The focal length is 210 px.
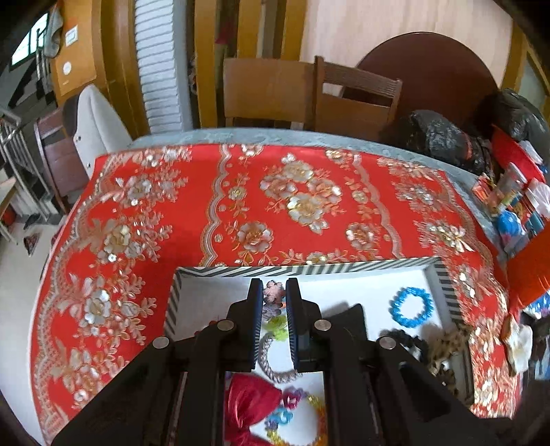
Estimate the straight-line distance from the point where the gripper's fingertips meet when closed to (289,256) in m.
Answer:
0.124

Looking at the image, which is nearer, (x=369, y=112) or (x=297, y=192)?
(x=297, y=192)

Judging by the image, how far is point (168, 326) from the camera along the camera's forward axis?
15.7 centimetres

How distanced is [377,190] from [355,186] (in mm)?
46

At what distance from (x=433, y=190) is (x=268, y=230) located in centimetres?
40.2

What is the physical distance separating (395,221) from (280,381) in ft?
0.946

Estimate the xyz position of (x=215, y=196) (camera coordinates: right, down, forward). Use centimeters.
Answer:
(-9.0, -5.1, 30.4)

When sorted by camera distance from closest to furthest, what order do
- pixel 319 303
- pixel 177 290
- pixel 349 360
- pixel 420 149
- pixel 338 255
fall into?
pixel 349 360 → pixel 177 290 → pixel 319 303 → pixel 338 255 → pixel 420 149

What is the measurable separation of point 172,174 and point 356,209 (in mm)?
314

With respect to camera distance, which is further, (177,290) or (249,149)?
(249,149)

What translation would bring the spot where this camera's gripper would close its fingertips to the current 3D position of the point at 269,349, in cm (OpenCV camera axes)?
(-0.5, 8.0, 5.1)

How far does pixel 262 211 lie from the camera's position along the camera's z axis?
29.4 cm

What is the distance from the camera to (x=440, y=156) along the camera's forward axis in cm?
58.1

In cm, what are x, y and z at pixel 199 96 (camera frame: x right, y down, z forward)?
(-33.2, -58.7, 74.6)

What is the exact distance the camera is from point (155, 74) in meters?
0.614

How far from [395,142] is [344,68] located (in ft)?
1.208

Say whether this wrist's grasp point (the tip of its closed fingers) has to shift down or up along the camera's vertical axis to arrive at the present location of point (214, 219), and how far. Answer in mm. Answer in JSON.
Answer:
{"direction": "up", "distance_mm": 50}

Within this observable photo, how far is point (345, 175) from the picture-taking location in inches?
14.40

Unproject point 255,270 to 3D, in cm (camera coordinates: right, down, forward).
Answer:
(-1.9, 3.9, 20.1)

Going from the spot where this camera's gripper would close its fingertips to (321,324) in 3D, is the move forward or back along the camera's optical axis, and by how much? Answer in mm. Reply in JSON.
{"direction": "back", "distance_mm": 51}

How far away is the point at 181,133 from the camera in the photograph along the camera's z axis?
0.426 metres

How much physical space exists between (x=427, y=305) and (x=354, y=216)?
170 mm

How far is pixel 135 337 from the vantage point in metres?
0.171

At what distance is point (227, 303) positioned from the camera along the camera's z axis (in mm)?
199

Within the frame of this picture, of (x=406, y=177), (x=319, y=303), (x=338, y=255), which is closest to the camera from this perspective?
(x=319, y=303)

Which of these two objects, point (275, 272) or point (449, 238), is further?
point (449, 238)

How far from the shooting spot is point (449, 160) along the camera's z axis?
1.902 feet
